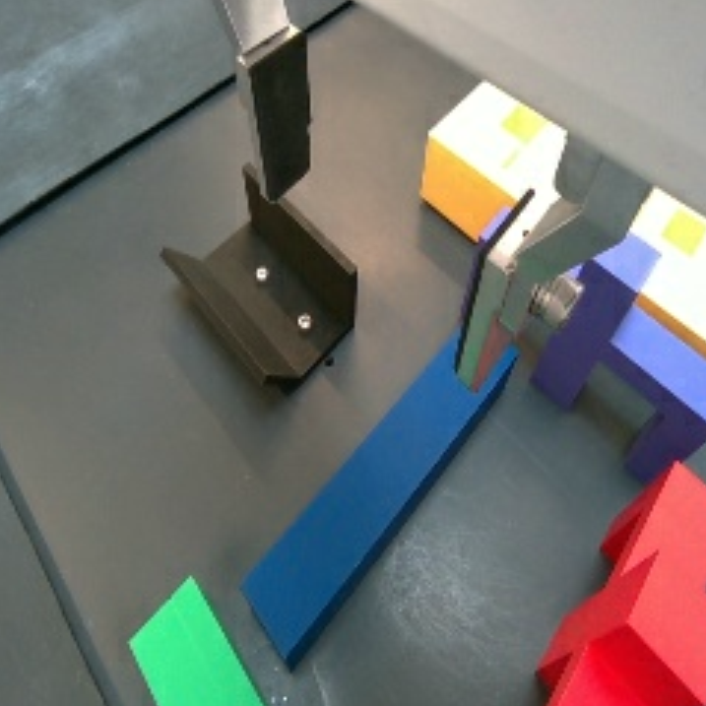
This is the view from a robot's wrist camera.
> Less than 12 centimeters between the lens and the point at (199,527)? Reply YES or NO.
NO
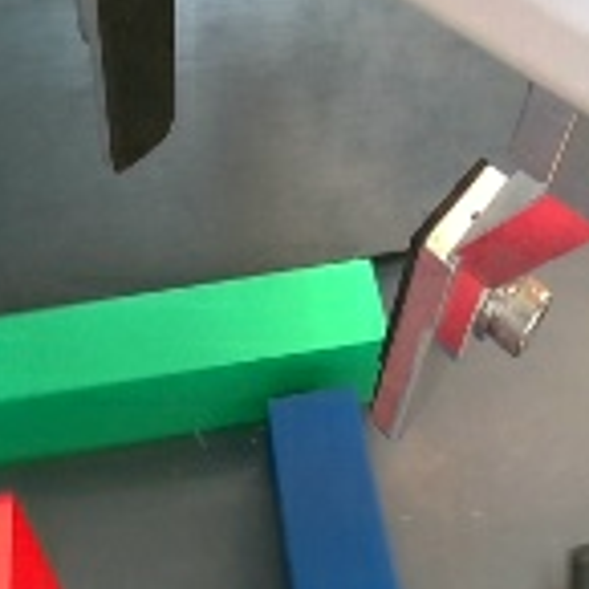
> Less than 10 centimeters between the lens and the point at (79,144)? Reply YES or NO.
NO
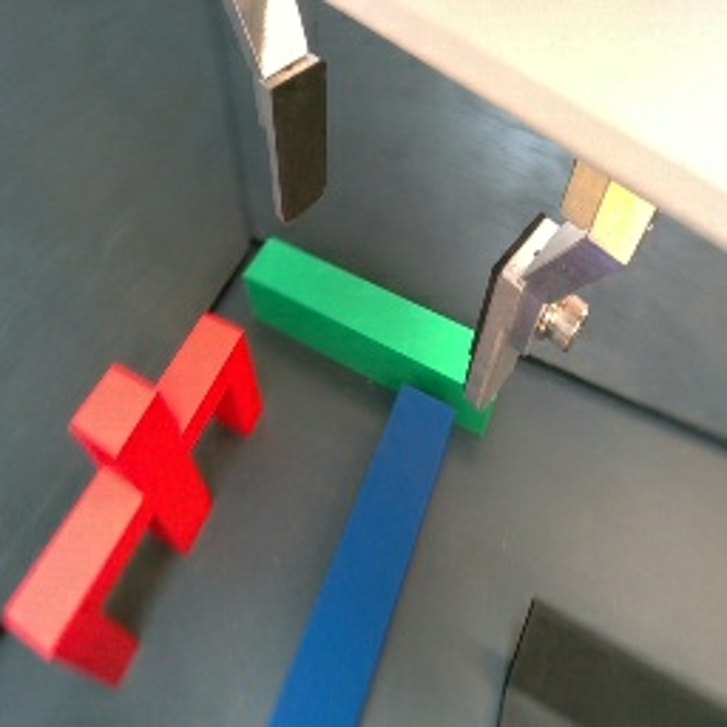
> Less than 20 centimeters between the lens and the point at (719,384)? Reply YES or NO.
NO
